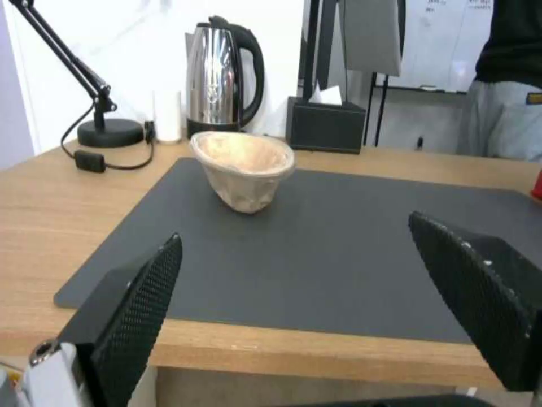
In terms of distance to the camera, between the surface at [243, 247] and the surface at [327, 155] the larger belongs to the surface at [327, 155].
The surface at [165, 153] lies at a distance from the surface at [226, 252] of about 37.2cm.
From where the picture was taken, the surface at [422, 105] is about 277.3cm away.
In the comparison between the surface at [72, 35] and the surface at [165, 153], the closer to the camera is the surface at [165, 153].
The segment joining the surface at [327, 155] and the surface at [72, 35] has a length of 75.2cm.
